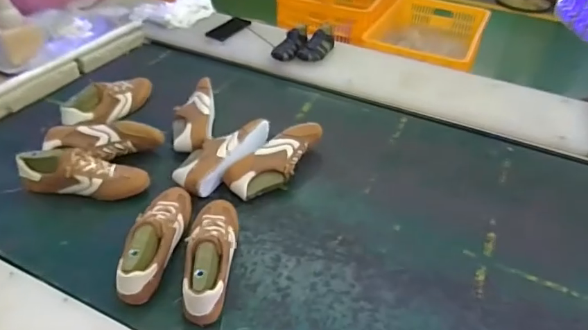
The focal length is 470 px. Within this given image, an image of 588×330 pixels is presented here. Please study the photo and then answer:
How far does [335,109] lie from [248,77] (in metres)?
0.303

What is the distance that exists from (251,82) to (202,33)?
0.282 meters

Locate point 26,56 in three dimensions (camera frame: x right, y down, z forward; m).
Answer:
(-0.726, -0.294, 1.260)

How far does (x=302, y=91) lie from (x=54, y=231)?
758 millimetres

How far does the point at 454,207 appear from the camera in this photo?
40.64 inches

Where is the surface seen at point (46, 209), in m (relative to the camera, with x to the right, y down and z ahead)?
(-0.511, 0.091, 0.958)

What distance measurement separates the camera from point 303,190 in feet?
3.403

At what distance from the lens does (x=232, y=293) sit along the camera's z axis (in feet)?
2.689

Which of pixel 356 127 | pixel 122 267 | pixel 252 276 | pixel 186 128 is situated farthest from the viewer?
pixel 356 127

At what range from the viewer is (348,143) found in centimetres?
118.9

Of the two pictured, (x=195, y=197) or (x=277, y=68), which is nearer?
(x=195, y=197)

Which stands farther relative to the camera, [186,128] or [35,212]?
[186,128]

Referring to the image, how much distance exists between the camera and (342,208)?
984 mm

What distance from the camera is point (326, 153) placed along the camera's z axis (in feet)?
3.787

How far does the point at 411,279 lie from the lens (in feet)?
2.819

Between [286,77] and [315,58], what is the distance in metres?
0.104

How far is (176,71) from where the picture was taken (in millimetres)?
1446

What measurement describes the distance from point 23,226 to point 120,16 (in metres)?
0.902

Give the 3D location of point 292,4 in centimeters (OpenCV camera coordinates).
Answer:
(-0.8, -70.1, 203.1)

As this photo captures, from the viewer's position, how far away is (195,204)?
98.1cm

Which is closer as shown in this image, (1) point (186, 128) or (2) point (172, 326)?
(2) point (172, 326)

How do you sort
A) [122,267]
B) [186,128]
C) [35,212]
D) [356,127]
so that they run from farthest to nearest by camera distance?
[356,127] → [186,128] → [35,212] → [122,267]

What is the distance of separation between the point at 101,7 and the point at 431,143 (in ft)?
3.925
